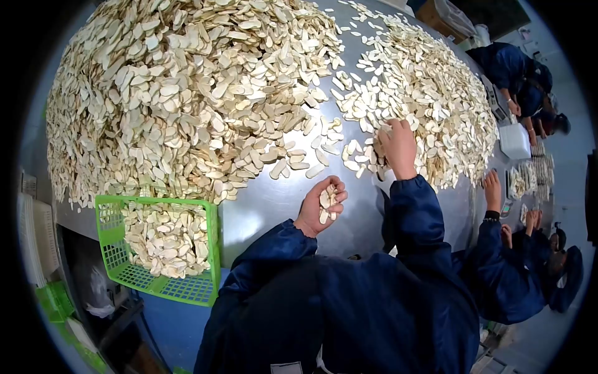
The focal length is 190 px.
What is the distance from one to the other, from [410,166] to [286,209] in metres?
0.280

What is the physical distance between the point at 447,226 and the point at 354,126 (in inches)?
17.80

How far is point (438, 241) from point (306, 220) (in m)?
0.290

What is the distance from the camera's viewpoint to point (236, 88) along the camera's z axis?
0.309m

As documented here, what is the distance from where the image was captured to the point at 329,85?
1.405ft

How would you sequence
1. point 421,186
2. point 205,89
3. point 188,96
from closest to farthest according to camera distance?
point 188,96
point 205,89
point 421,186

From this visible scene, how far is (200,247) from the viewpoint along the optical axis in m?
0.366

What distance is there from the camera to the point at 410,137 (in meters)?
0.356

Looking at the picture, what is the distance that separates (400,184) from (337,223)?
0.166 m

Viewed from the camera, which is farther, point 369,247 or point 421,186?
point 369,247

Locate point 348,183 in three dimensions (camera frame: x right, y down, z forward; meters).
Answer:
(0.093, -0.034, 0.446)

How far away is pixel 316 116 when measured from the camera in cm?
42.4

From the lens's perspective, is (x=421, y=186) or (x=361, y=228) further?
(x=361, y=228)

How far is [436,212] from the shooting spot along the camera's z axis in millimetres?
344

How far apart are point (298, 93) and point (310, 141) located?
0.120 m

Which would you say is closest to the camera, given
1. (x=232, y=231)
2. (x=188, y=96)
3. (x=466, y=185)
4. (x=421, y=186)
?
(x=188, y=96)

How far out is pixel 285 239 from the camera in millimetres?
361

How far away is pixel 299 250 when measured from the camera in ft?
1.193

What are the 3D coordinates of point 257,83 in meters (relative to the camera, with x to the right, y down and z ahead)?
(-0.106, -0.236, 0.335)

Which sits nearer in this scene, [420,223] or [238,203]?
[420,223]

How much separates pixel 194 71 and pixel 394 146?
0.418 metres

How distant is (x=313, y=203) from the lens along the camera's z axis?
14.93 inches

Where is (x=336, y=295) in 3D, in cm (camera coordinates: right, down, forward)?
(3.5, 12.7, 22.7)
